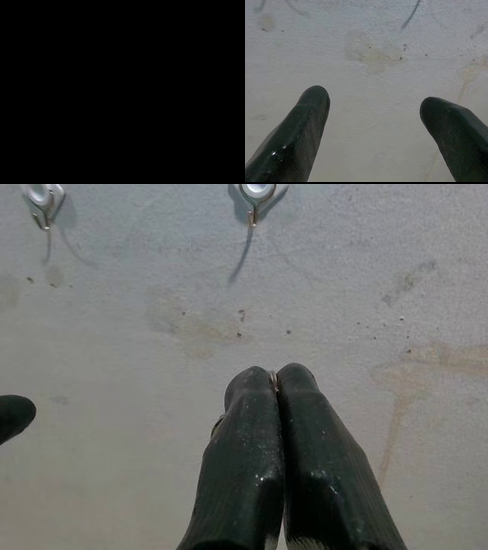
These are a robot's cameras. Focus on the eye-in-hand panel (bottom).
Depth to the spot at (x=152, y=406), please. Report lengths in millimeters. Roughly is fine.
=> 421 mm.
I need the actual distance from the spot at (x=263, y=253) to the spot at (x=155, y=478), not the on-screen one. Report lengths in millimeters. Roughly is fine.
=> 371 mm.
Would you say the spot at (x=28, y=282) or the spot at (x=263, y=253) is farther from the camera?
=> The spot at (x=28, y=282).
